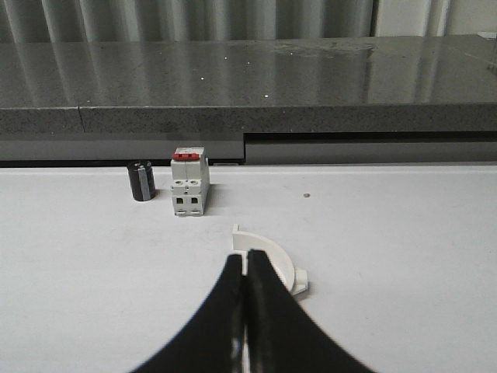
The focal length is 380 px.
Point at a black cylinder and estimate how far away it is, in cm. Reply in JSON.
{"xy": [140, 174], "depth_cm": 47.9}
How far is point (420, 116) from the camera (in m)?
0.522
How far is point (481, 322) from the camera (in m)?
0.315
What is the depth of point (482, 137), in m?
0.561
